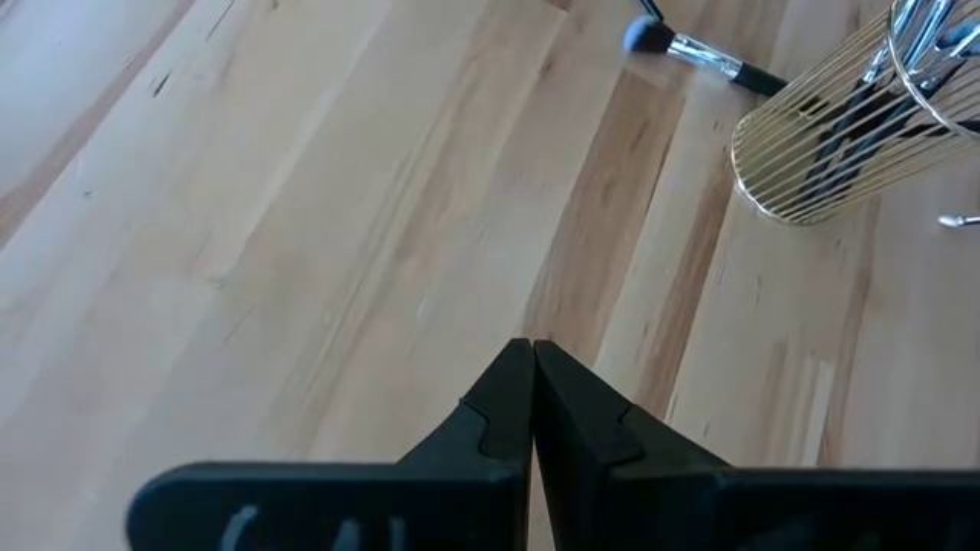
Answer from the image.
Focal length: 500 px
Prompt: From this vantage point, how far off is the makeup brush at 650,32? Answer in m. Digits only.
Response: 0.292

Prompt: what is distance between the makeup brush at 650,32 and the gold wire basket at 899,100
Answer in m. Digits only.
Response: 0.135

